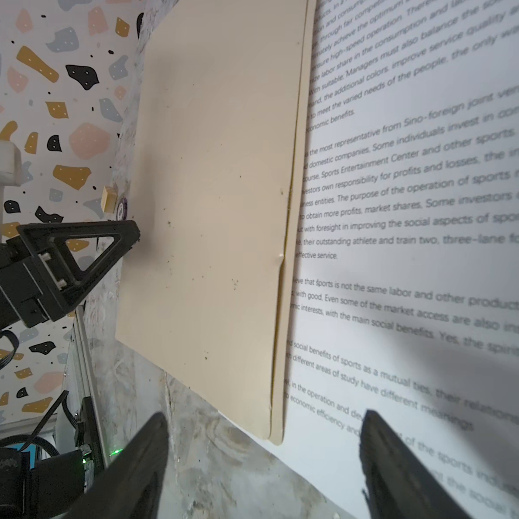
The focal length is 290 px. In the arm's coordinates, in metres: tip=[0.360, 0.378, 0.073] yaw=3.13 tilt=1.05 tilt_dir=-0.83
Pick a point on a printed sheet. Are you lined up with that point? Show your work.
Printed sheet: at (487, 227)
Spot straight below the gripper: (349, 402)
Offset right in the image ≈ 0.057 m
Offset up in the image ≈ 0.059 m
Image right, in the arm's axes = (cos(yaw), sin(yaw)) = (cos(3.13), sin(3.13)) = (-1.000, 0.012)
Image up, in the arm's axes = (-sin(yaw), cos(yaw)) = (-0.012, -1.000)
Move = offset right × image right + offset up × image up = 0.057 × (-1.000, 0.012) + 0.059 × (-0.012, -1.000) = (-0.058, -0.058) m
Target = tip + move = (0.360, 0.378) + (-0.058, -0.058) = (0.302, 0.320) m
Distance to move = √((-0.058)² + (-0.058)²) = 0.082 m
Lined up (within 0.02 m)? 0.082 ≥ 0.02, so no
